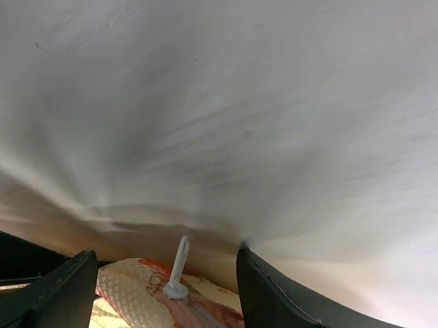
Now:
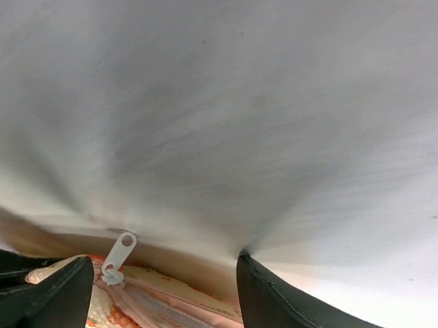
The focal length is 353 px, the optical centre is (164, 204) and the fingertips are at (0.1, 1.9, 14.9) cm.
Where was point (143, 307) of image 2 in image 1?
out of view
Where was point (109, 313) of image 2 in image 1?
out of view
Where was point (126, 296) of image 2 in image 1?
[190, 314]
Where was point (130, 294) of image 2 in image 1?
[195, 312]
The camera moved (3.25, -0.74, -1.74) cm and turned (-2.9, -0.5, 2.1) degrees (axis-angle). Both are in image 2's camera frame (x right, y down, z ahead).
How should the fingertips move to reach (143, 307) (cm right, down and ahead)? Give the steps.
In image 1: out of view, so can't triangulate
Depth by eye ≈ 15.8 cm
Right of the camera = (x - centre x) × depth / focal length = (143 - 164) × 15.8 / 353 = -0.9 cm
Down from the camera = (y - centre y) × depth / focal length = (307 - 204) × 15.8 / 353 = 4.6 cm
Offset = (right, down, depth) - fingertips = (-0.9, 4.6, 15.8) - (0.1, 1.9, 14.9) = (-1.0, 2.7, 0.9) cm
If I closed now, would that point be between the fingertips? no
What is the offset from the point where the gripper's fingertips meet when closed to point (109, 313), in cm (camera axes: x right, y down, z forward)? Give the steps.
In image 1: out of view, so can't triangulate
Depth by eye ≈ 15.5 cm
Right of the camera = (x - centre x) × depth / focal length = (109 - 164) × 15.5 / 353 = -2.4 cm
Down from the camera = (y - centre y) × depth / focal length = (313 - 204) × 15.5 / 353 = 4.8 cm
Offset = (right, down, depth) - fingertips = (-2.4, 4.8, 15.5) - (0.1, 1.9, 14.9) = (-2.5, 2.9, 0.6) cm
If I closed now, would that point be between the fingertips? no
